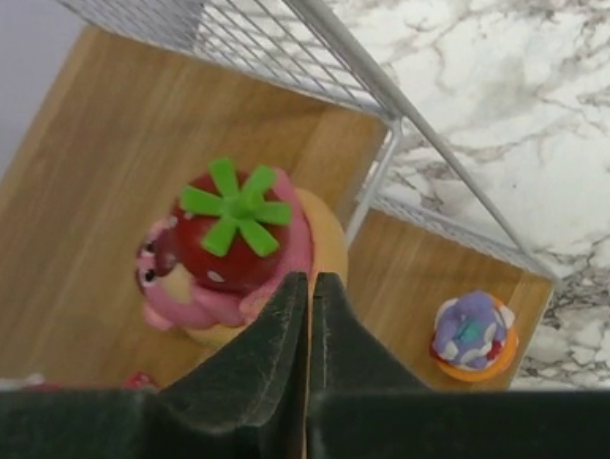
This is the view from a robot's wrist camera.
[request] Based on this photo, what's the distance between the surface at 596,189 and the surface at 440,105, in m?
[reply] Approximately 0.141 m.
[request] Guess how far the surface at 334,293 is from the lens. I need it in m.
[reply] Approximately 0.129 m.
[request] camera to the surface at 449,114 longer than camera to the surface at 108,369?
[reply] Yes.
[request] For this image, determine the depth of the surface at 30,154. I need it in m.
[reply] Approximately 0.304 m.
[request] So how far is the surface at 449,114 from the surface at 108,369, in m?
[reply] Approximately 0.340 m.
